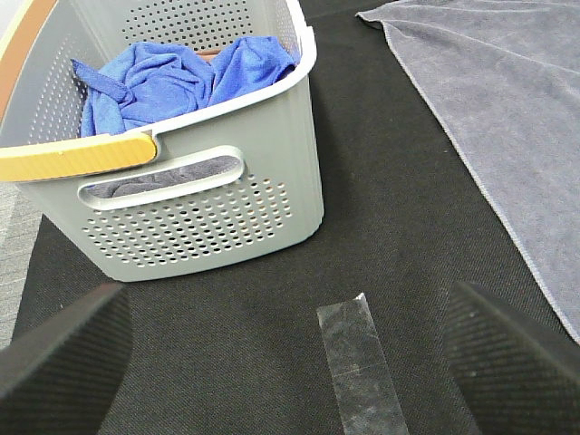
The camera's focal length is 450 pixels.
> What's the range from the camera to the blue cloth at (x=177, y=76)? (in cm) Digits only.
54
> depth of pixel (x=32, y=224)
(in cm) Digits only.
52
